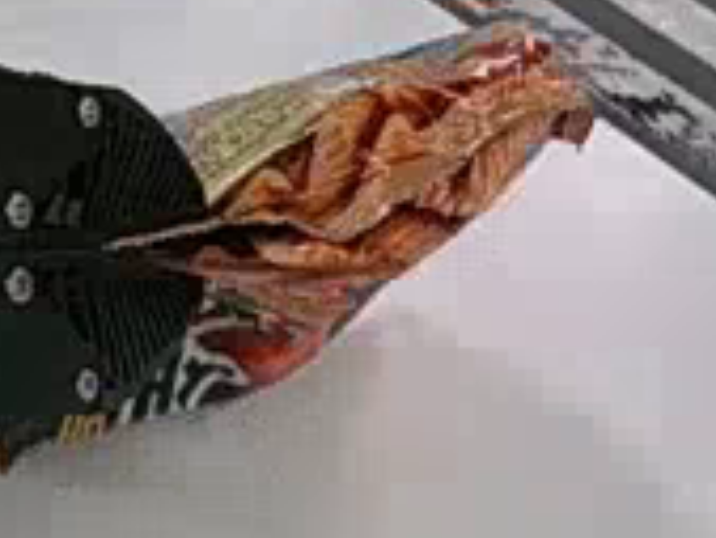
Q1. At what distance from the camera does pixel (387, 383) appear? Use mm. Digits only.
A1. 381

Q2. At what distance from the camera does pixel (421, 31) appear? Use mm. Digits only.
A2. 647

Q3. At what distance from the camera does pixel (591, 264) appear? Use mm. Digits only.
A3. 486

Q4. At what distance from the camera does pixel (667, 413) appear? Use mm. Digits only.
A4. 413

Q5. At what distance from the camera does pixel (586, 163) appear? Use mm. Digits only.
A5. 570

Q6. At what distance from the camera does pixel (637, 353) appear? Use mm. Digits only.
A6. 440

